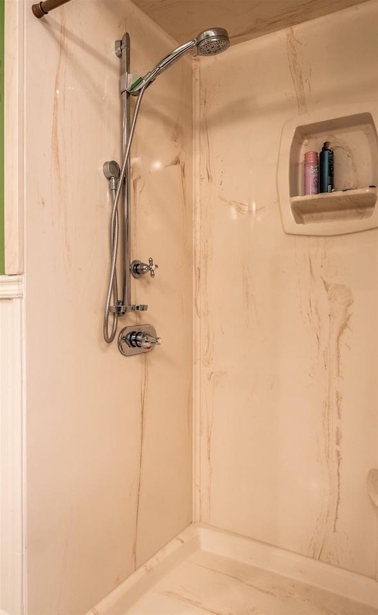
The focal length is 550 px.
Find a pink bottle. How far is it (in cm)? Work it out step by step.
Pixel: (311, 173)
Edge pixels: (311, 152), (311, 193)
Size in pixels = 193 − 152 = 41 px
Real size ≈ 14.1 cm
Depth = focal length × real size / size in pixels = 550 × 14.1 / 41 = 189.1 cm
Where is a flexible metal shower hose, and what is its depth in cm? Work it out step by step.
Pixel: (115, 234)
Edge pixels: (107, 343), (142, 88)
Size in pixels = √((142 − 107)² + (343 − 88)²) = 257 px
Real size ≈ 76.9 cm
Depth = focal length × real size / size in pixels = 550 × 76.9 / 257 = 164.6 cm
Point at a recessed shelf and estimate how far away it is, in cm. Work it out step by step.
Pixel: (334, 205)
Edge pixels: (291, 211), (376, 200)
Size in pixels = √((376 − 291)² + (211 − 200)²) = 86 px
Real size ≈ 28.6 cm
Depth = focal length × real size / size in pixels = 550 × 28.6 / 86 = 182.9 cm
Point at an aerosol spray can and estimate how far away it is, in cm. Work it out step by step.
Pixel: (326, 168)
Edge pixels: (325, 191), (326, 141)
Size in pixels = √((326 − 325)² + (191 − 141)²) = 50 px
Real size ≈ 16.8 cm
Depth = focal length × real size / size in pixels = 550 × 16.8 / 50 = 184.8 cm
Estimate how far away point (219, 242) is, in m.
2.093
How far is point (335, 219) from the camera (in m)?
1.875
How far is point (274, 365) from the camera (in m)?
1.983
